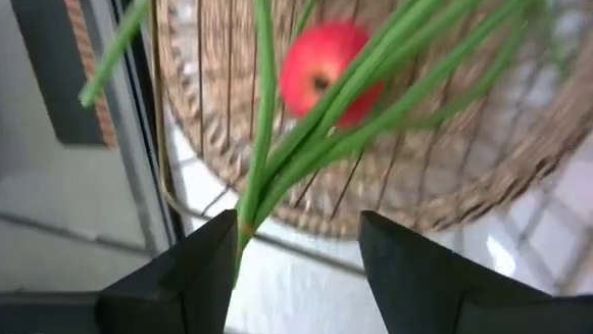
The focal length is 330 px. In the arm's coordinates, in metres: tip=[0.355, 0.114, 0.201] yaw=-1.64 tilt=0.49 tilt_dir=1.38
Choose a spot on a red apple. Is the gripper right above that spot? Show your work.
Red apple: at (326, 46)
Going straight down, the gripper lands at: (389, 131)
Offset right in the image ≈ -0.033 m
Offset up in the image ≈ 0.062 m
Image right, in the arm's axes = (cos(yaw), sin(yaw)) = (cos(-1.64), sin(-1.64)) = (-0.069, -0.998)
Image up, in the arm's axes = (-sin(yaw), cos(yaw)) = (0.998, -0.069)
Move = offset right * image right + offset up * image up = -0.033 * (-0.069, -0.998) + 0.062 * (0.998, -0.069) = (0.064, 0.029) m
Goal = tip + move = (0.355, 0.114) + (0.064, 0.029) = (0.419, 0.143) m
Distance to move = sqrt(0.064^2 + 0.029^2) = 0.070 m
Lined up (within 0.02 m)? 0.070 >= 0.02, so no
